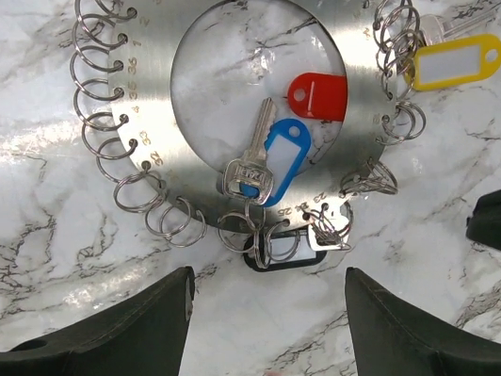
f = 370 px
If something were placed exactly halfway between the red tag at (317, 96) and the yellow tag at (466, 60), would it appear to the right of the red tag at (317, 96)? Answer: yes
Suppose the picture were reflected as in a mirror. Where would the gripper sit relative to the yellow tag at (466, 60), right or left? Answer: right
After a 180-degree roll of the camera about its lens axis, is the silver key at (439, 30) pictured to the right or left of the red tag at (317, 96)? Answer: left
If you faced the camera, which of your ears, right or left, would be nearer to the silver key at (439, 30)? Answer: left
